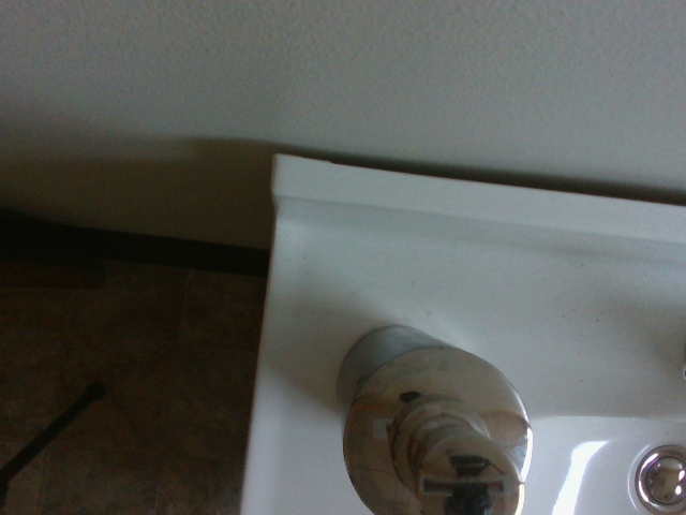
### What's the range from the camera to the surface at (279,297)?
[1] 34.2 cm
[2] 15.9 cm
1

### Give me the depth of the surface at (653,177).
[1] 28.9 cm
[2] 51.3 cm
1

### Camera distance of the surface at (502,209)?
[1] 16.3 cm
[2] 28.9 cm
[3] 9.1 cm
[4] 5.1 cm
2

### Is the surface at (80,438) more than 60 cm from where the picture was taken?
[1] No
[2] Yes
2

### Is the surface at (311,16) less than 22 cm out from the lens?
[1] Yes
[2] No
1

